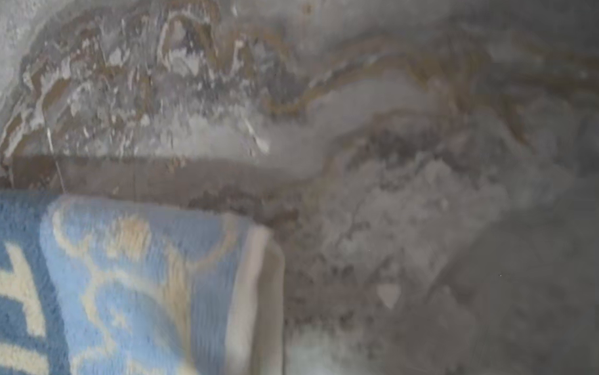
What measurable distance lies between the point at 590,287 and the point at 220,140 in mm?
86

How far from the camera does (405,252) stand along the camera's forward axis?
0.11 metres

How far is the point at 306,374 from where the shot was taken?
0.393ft

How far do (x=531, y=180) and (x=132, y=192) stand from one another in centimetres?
10.0

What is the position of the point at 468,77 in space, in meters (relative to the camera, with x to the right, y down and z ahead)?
(0.034, -0.022, 0.107)

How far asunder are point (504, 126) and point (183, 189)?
7.8 centimetres

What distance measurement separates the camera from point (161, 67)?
0.12 m

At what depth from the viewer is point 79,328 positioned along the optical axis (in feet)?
0.40

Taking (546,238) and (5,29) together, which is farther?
(5,29)

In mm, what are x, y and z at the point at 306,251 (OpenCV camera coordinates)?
(0, 16, 118)

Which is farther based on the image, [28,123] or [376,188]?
[28,123]

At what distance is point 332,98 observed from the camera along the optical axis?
0.11m

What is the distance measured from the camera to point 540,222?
10.7cm

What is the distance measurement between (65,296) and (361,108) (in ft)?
0.32

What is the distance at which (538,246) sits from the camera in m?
0.11

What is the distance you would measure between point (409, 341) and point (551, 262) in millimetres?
33

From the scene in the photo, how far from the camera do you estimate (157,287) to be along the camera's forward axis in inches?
4.25

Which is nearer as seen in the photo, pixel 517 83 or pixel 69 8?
pixel 517 83

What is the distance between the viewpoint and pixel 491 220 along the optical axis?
108 mm

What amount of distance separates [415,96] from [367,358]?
0.06 m

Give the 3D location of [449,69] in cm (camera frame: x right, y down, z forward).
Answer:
(3.1, -2.4, 10.8)
